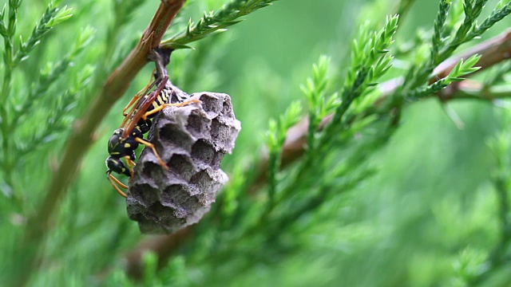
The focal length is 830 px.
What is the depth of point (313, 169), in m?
0.149
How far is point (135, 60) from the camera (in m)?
0.117
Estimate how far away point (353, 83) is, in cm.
12.9
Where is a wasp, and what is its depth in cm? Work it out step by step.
Position in the image: (139, 129)
Edges: (110, 182), (168, 76)
Apparent span = sqrt((168 - 110)**2 + (182 - 76)**2) = 121 px
Actual span ~ 1.7 cm
Distance from the camera = focal length * actual span / apparent span = 830 * 1.7 / 121 = 11.7 cm
